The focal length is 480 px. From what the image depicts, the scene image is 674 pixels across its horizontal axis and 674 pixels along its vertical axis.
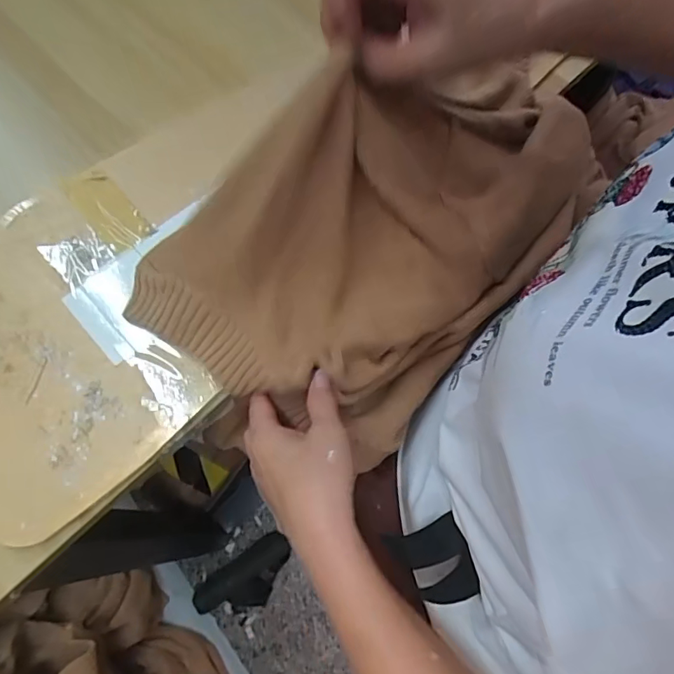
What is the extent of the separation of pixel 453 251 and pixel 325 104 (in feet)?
0.432

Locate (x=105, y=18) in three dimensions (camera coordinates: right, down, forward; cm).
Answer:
(-23.9, -33.0, 49.8)

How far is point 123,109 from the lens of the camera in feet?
1.454

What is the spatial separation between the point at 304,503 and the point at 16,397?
0.771 ft

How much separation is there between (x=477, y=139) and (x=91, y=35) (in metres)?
0.400

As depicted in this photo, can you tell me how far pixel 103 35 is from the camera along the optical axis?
1.584 feet

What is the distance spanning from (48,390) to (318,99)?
11.09 inches

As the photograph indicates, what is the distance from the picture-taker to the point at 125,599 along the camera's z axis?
0.816 meters

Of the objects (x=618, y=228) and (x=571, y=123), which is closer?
(x=618, y=228)

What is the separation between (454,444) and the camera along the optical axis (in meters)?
0.301

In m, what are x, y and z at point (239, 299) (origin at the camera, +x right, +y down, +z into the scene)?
(-0.074, -0.029, 0.362)

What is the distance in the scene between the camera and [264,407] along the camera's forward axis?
34.7 centimetres

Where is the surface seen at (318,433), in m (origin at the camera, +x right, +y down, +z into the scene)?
(-0.012, 0.062, 0.308)

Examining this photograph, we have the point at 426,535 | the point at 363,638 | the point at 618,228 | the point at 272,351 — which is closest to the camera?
the point at 618,228

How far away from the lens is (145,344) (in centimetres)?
37.1

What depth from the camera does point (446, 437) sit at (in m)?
0.312

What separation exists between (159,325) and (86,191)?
14.6cm

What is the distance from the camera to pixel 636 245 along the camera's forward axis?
0.648 ft

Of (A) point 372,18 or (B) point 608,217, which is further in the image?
(A) point 372,18

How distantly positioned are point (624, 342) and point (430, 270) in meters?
0.194

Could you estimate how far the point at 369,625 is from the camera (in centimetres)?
24.6

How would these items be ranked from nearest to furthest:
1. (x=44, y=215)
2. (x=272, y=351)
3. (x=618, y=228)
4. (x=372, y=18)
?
(x=618, y=228)
(x=372, y=18)
(x=272, y=351)
(x=44, y=215)

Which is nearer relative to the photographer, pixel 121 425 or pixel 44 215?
pixel 121 425
